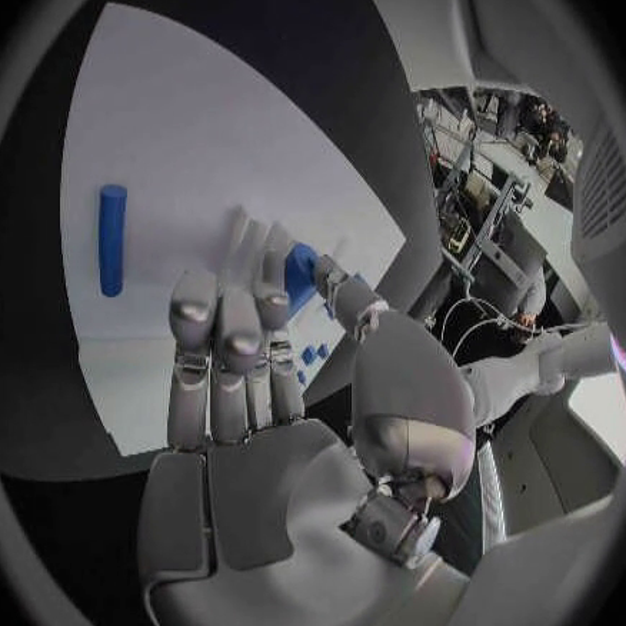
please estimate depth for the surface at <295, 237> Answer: 16.0 cm.
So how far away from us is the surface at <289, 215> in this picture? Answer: 14.3 cm.
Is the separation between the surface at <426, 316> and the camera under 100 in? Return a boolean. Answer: True
